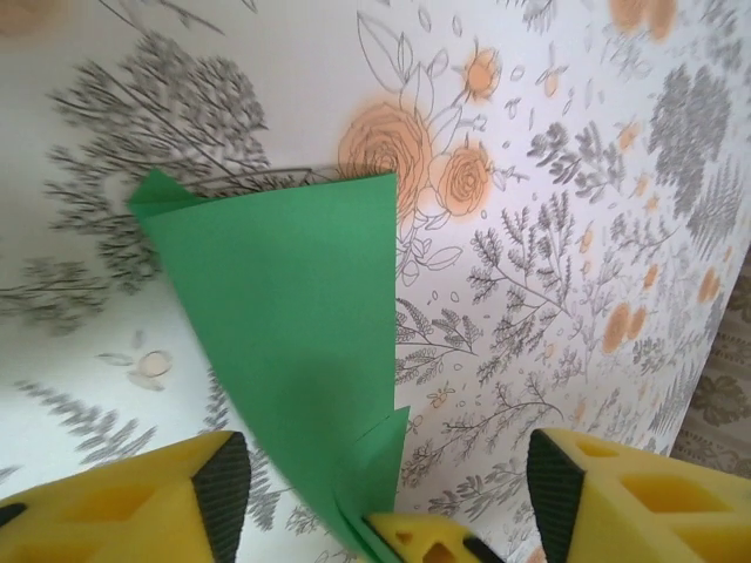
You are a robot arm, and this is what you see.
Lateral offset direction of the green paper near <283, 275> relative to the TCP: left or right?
It's left for the green paper near <283, 275>.

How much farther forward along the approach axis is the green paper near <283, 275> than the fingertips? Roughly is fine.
Around 52 mm forward.

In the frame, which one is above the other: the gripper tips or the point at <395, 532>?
In the frame, the gripper tips are above the point at <395, 532>.

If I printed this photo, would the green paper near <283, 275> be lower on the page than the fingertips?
No.

